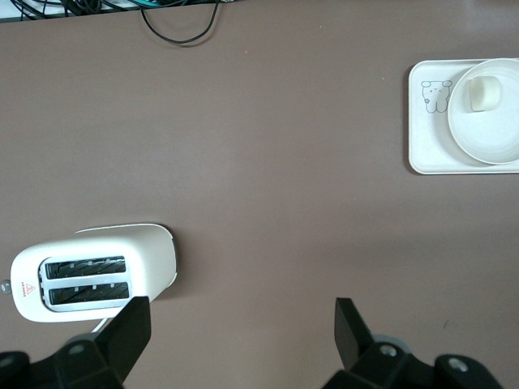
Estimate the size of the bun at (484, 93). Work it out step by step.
Actual span ≈ 6.6 cm
Endpoints: (484, 76), (484, 110)
Span in the image = 110 - 76 = 34 px
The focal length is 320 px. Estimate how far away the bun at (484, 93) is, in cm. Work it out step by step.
Distance = focal length × actual span / span in the image = 320 × 6.6 / 34 = 62.1 cm
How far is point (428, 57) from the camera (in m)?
0.617
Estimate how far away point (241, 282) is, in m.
0.645
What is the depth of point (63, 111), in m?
0.641
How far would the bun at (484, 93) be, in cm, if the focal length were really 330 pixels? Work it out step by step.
Distance = focal length × actual span / span in the image = 330 × 6.6 / 34 = 64.1 cm
